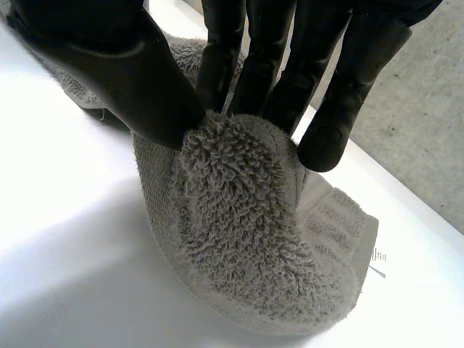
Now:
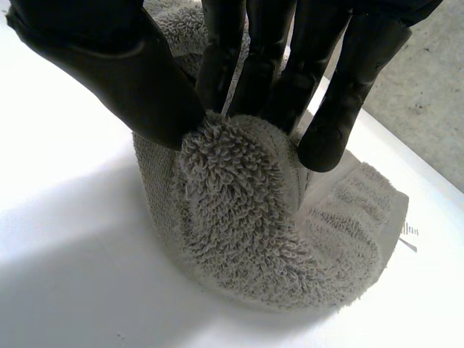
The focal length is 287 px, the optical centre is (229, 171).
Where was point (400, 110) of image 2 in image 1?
[374, 132]
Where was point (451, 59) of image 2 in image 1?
[418, 85]
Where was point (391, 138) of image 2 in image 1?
[366, 159]
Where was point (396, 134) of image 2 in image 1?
[371, 154]
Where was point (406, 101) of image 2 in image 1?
[379, 123]
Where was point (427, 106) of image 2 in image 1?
[399, 128]
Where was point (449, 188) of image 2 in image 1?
[421, 208]
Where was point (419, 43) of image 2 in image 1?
[389, 69]
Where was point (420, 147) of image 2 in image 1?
[394, 167]
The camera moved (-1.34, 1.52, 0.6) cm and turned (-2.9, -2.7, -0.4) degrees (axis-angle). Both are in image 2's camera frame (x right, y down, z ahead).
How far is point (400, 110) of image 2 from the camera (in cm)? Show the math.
Same point in image 1: (374, 132)
Lens distortion: small
Corrected for the turn = (374, 132) rotated by (2.9, 2.7, 0.4) degrees = (393, 117)
Disparity in x = 393 - 400 = -7 px, too small to triangulate
Estimated depth ≈ 64.1 cm
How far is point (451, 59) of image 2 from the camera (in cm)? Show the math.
Same point in image 1: (418, 85)
Lens distortion: small
Corrected for the turn = (418, 85) rotated by (2.9, 2.7, 0.4) degrees = (442, 67)
Disparity in x = 442 - 451 = -9 px, too small to triangulate
Estimated depth ≈ 57.1 cm
